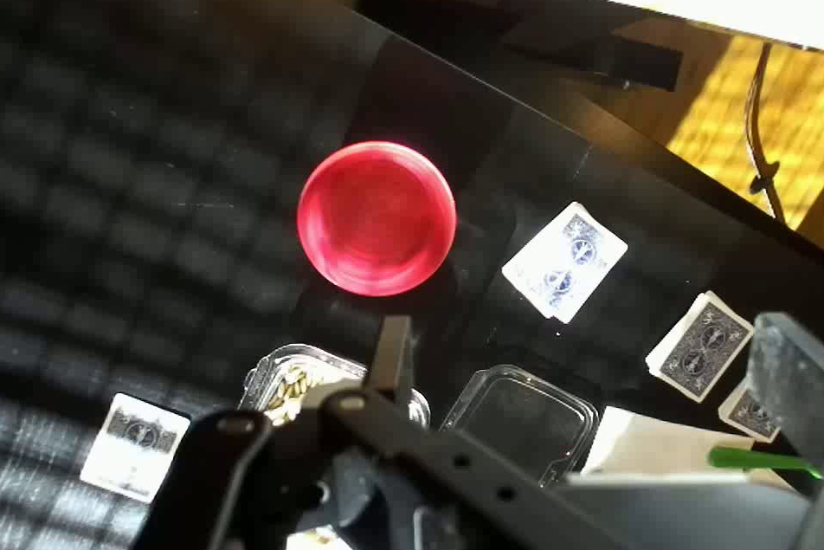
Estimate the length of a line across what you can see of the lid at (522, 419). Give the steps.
Actual span ≈ 13.6 cm
Opposite edges: (465, 388), (585, 454)
Span in pixels = √((585 − 465)² + (454 − 388)²) = 137 px
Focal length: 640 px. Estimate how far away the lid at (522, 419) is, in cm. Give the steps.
Depth = focal length × actual span ÷ span in pixels = 640 × 13.6 ÷ 137 = 63.5 cm
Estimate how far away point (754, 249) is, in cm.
58.2
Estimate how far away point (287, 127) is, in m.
0.52
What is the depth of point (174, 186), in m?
0.52
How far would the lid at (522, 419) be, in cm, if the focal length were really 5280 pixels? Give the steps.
Depth = focal length × actual span ÷ span in pixels = 5280 × 13.6 ÷ 137 = 524.1 cm
